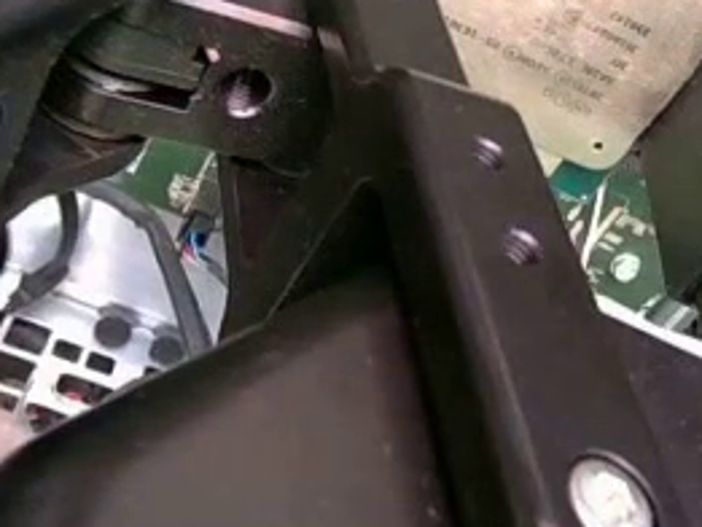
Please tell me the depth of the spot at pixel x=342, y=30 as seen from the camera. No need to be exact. approximately 10 cm
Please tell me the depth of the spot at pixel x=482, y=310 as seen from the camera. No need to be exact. approximately 7 cm
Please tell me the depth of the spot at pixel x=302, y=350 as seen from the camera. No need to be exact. approximately 7 cm
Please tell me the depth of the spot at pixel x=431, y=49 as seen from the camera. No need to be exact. approximately 10 cm
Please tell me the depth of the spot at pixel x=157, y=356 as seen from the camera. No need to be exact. approximately 33 cm
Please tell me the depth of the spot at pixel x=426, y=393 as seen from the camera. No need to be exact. approximately 8 cm
